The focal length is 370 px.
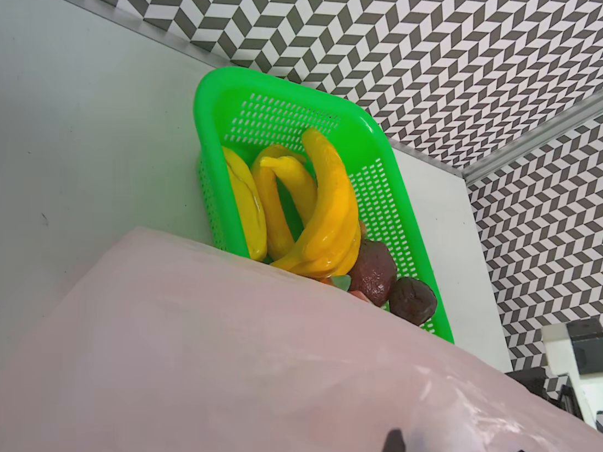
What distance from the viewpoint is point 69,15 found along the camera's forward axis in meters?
0.449

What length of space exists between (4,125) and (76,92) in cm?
6.6

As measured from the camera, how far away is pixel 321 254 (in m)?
0.390

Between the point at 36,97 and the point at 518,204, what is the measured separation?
0.811 metres

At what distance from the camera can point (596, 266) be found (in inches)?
24.32

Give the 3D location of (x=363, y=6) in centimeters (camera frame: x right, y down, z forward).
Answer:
(8.5, -26.2, 47.3)

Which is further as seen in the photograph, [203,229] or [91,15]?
[91,15]

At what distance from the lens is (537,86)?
602 millimetres

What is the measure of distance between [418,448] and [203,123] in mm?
335

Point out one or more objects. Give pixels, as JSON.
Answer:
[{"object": "plastic bag", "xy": [173, 391]}]

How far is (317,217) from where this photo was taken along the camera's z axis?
1.264ft

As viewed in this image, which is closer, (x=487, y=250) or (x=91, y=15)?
(x=91, y=15)

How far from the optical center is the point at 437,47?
52.8cm

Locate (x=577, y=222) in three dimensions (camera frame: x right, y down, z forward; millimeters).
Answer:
(571, -9, 655)

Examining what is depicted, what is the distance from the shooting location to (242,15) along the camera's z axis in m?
0.487

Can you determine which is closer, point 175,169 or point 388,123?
point 175,169

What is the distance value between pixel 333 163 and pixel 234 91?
0.119 meters

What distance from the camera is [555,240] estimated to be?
0.688m
